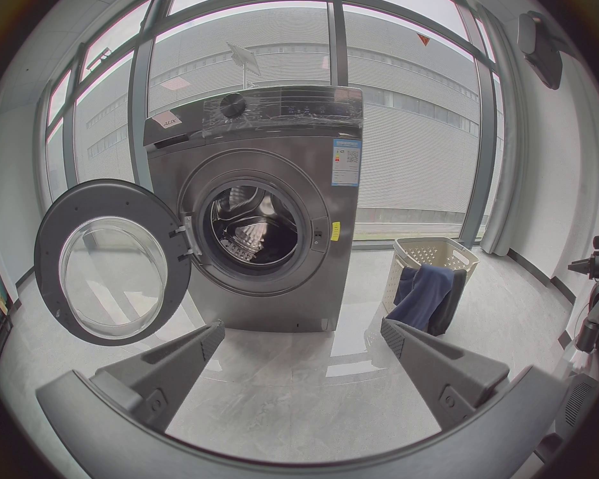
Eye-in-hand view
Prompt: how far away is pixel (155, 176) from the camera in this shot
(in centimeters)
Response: 37

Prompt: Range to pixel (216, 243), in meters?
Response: 0.53

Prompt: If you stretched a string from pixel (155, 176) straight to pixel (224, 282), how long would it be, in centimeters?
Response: 40

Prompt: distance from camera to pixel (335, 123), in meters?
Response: 0.32

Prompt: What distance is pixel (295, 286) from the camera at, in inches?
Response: 21

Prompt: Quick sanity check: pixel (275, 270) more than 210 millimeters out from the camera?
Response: Yes

